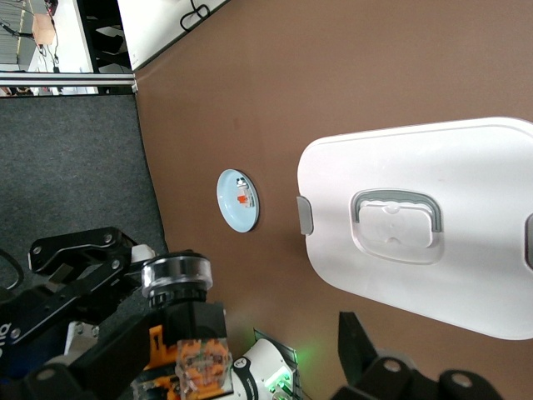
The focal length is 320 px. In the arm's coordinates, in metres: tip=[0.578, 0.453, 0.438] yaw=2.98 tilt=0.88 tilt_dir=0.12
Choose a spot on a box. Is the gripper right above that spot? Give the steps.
Box: at (483, 167)
Spot straight below the gripper: (460, 195)
Error right in the image ≈ 0.016 m
Error up in the image ≈ 0.034 m
Image right, in the arm's axes = (cos(yaw), sin(yaw)) = (cos(2.98), sin(2.98)) = (-0.987, 0.161)
Image up, in the arm's axes = (-sin(yaw), cos(yaw)) = (-0.161, -0.987)
Move = error right * image right + error up * image up = 0.016 * (-0.987, 0.161) + 0.034 * (-0.161, -0.987) = (-0.021, -0.031) m
Goal = tip + move = (0.578, 0.453) + (-0.021, -0.031) = (0.557, 0.422) m
Distance to move = sqrt((-0.021)^2 + (-0.031)^2) = 0.037 m
Lined up (within 0.02 m)? 0.037 >= 0.02, so no
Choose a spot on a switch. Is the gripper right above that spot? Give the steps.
Switch: at (187, 329)
Spot straight below the gripper: (460, 195)
Error right in the image ≈ -0.021 m
Error up in the image ≈ -0.007 m
Image right, in the arm's axes = (cos(yaw), sin(yaw)) = (cos(2.98), sin(2.98)) = (-0.987, 0.161)
Image up, in the arm's axes = (-sin(yaw), cos(yaw)) = (-0.161, -0.987)
Move = error right * image right + error up * image up = -0.021 * (-0.987, 0.161) + (-0.007) * (-0.161, -0.987) = (0.022, 0.004) m
Goal = tip + move = (0.578, 0.453) + (0.022, 0.004) = (0.600, 0.457) m
Distance to move = sqrt(0.022^2 + 0.004^2) = 0.022 m
Lined up (within 0.02 m)? 0.022 >= 0.02, so no
